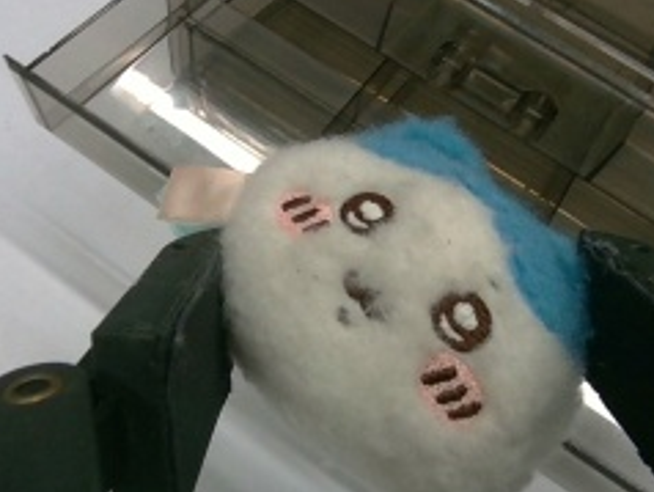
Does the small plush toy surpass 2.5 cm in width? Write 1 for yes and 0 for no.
1
